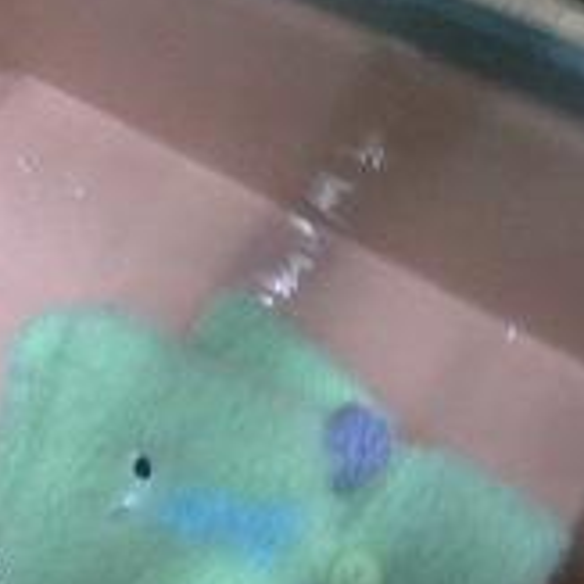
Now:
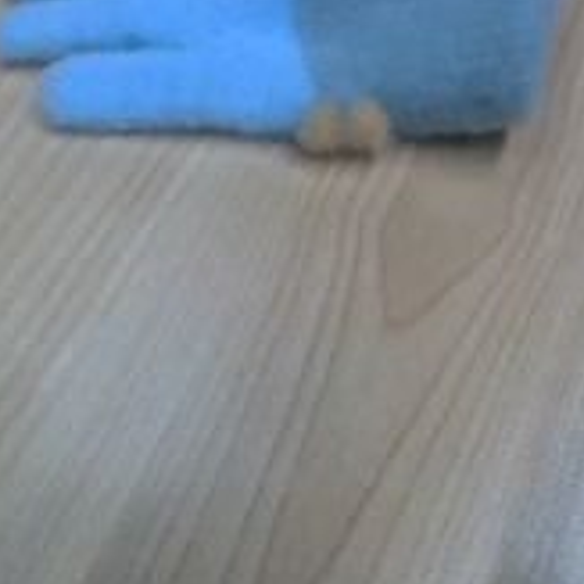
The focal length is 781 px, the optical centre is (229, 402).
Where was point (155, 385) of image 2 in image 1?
out of view
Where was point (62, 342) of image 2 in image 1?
out of view
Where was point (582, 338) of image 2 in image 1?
out of view
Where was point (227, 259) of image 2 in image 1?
out of view
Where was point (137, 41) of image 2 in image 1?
out of view
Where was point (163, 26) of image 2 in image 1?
out of view
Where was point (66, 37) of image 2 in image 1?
out of view
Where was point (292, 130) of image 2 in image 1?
out of view
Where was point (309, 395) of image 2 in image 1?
out of view
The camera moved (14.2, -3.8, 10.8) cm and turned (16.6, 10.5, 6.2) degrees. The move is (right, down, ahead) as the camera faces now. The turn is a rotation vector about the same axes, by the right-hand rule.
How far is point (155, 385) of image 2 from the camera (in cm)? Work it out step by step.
In image 1: out of view, so can't triangulate
Depth ~ 13.6 cm
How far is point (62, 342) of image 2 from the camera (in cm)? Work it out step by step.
In image 1: out of view, so can't triangulate
Depth ~ 14.2 cm
